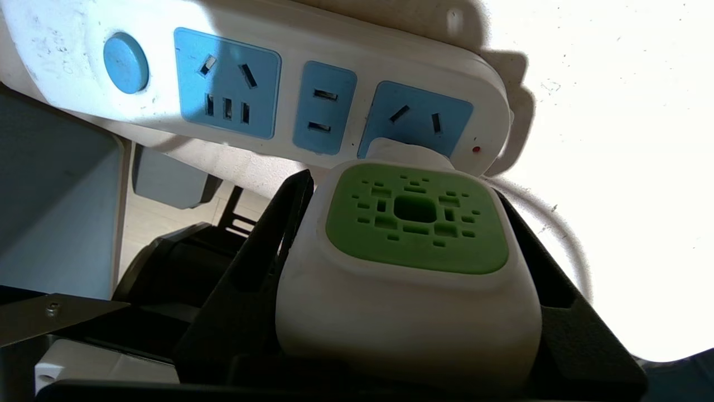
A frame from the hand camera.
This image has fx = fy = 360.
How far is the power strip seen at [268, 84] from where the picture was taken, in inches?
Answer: 5.4
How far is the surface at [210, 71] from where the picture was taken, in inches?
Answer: 5.4
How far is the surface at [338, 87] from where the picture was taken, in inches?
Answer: 5.3
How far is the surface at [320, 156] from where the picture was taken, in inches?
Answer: 6.1
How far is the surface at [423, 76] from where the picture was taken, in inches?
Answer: 5.1
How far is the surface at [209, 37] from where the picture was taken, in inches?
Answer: 5.0
